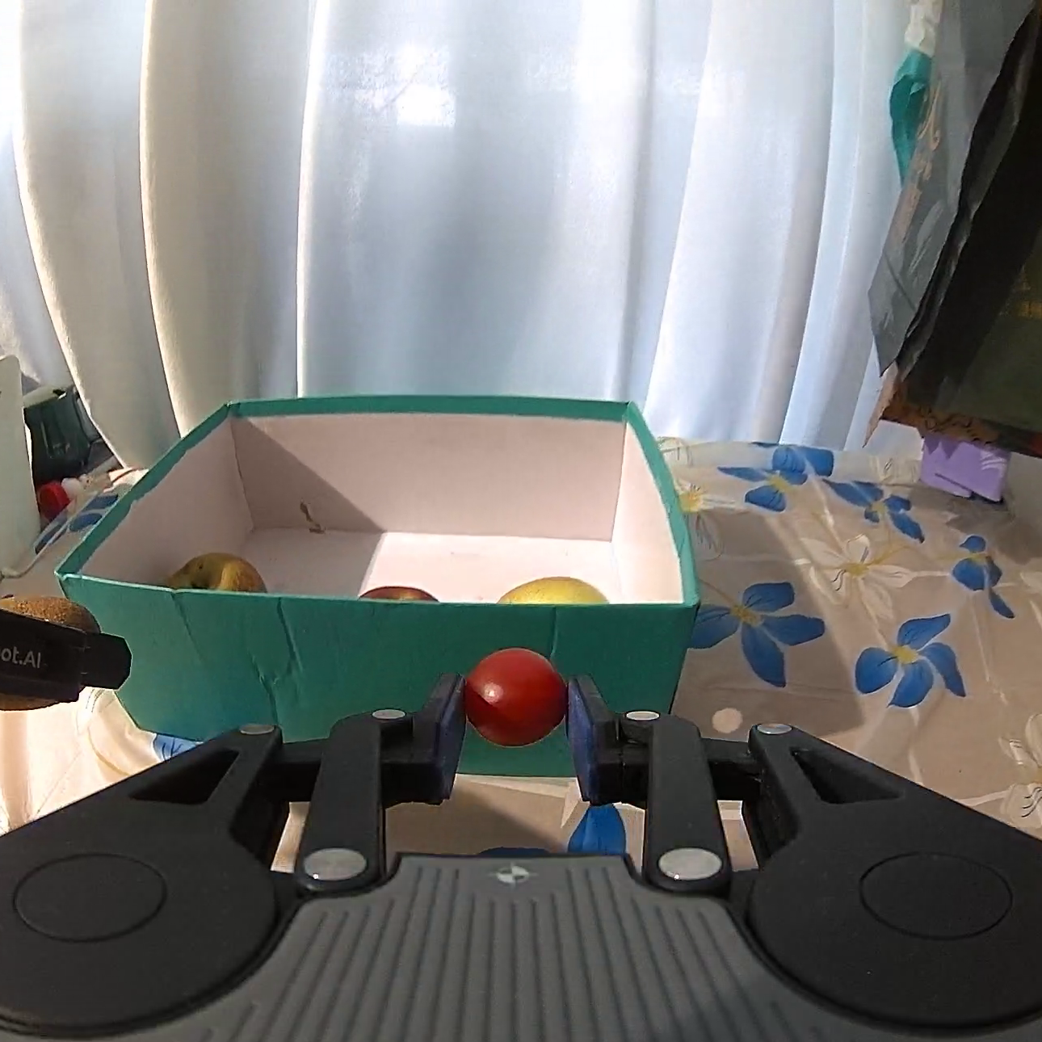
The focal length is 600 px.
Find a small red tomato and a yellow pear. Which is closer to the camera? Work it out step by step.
Small red tomato: pixel (516, 698), depth ≈ 13.1 cm
Yellow pear: pixel (548, 585), depth ≈ 30.6 cm
Compare the depths: 13.1 < 30.6
Closer: small red tomato
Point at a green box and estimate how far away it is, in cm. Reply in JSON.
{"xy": [454, 497], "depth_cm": 42.1}
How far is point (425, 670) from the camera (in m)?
0.23
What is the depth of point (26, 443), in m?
0.42
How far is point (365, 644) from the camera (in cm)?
22.3
